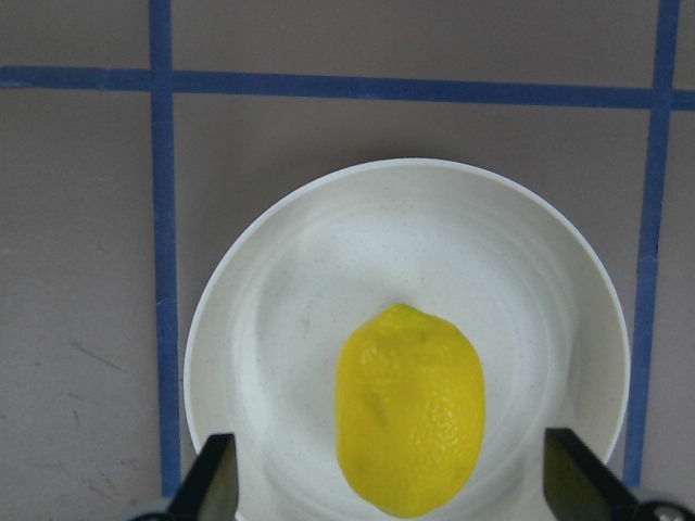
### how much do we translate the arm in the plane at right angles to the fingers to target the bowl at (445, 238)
right 0.033 metres / up 0.059 metres

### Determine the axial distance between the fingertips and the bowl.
around 0.085 metres

